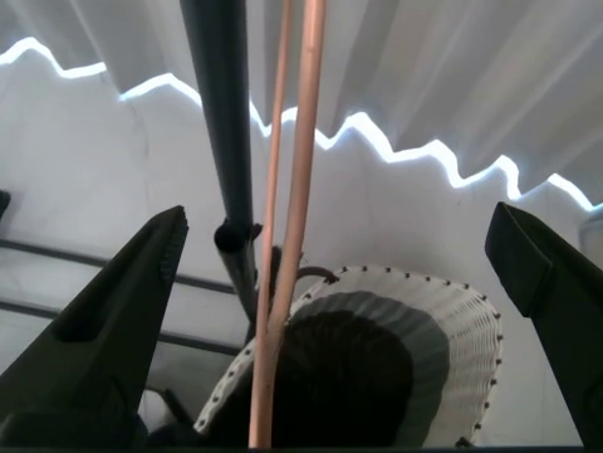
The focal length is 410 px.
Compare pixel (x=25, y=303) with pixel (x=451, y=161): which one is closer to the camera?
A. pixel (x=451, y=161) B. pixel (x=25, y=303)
B.
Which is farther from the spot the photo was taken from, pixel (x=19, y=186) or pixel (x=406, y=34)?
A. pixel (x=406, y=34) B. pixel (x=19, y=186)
B.
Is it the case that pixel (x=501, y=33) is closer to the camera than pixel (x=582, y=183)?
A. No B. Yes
B.
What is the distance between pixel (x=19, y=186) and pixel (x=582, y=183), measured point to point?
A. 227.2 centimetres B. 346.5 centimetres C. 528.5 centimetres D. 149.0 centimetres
D.
